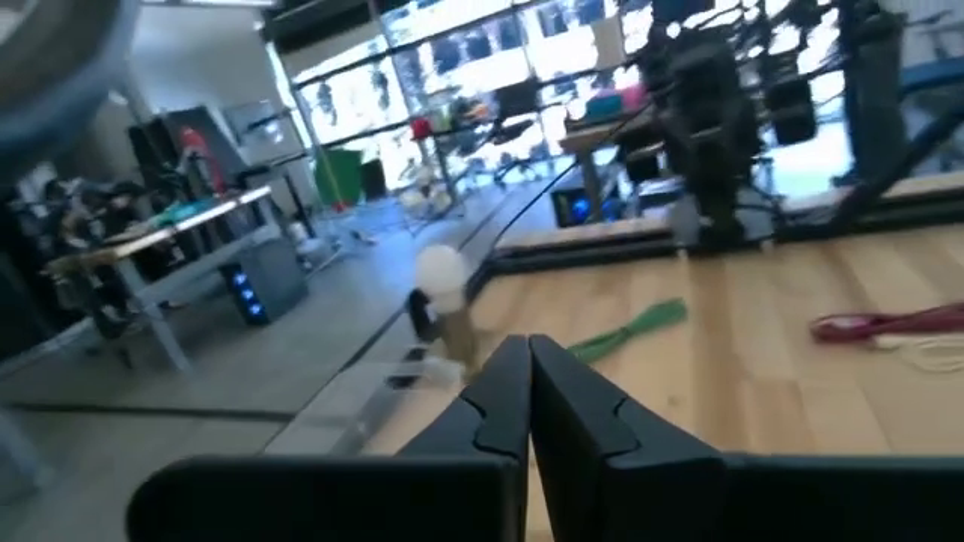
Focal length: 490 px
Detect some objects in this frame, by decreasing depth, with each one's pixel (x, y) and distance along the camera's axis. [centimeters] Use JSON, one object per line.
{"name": "green bin", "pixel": [342, 187], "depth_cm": 504.4}
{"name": "black office chair", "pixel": [520, 98], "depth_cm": 406.6}
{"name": "dark red cable bundle", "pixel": [190, 139], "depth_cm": 385.2}
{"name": "black computer tower", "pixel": [267, 280], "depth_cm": 356.6}
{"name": "wooden desk", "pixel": [148, 298], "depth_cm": 308.1}
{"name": "green cable bundle", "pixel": [672, 312], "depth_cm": 56.7}
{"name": "white round bulb", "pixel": [442, 271], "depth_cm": 53.3}
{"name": "wooden desk", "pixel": [744, 371], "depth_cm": 45.0}
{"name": "dark red cable bundle", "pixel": [868, 325], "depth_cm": 43.7}

